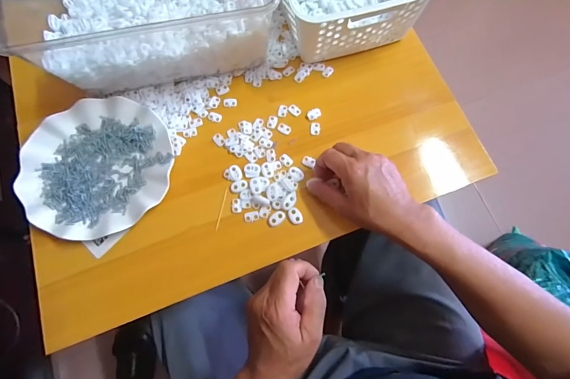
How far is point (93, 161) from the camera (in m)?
0.411
